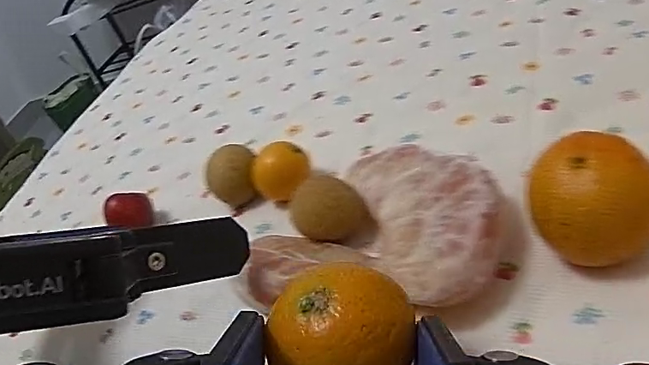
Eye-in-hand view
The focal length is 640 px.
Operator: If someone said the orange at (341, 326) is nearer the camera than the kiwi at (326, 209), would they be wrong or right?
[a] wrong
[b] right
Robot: b
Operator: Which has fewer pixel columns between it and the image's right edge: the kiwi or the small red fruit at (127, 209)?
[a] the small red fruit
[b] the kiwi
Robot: b
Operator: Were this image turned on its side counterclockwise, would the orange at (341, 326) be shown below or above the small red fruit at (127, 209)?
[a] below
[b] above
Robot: b
